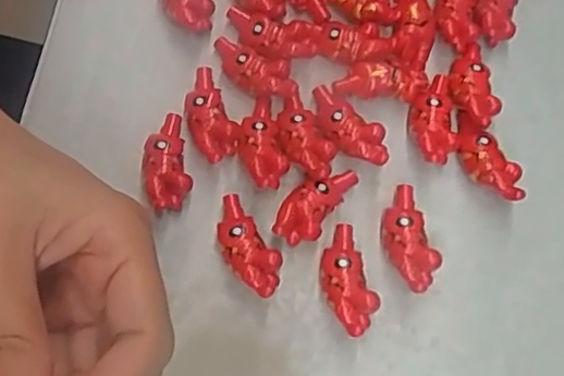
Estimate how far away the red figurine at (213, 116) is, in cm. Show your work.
Opposite edges: (196, 70), (237, 150)
True size ≈ 3.7 cm
Apparent size = √((237 - 196)² + (150 - 70)²) = 90 px
Focal length ≈ 660 px
Distance from the camera = focal length × true size / apparent size = 660 × 3.7 / 90 = 27.1 cm
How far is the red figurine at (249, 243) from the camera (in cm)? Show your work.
Opposite edges: (222, 204), (280, 280)
True size ≈ 3.7 cm
Apparent size = √((280 - 222)² + (280 - 204)²) = 96 px
Distance from the camera = focal length × true size / apparent size = 660 × 3.7 / 96 = 25.4 cm
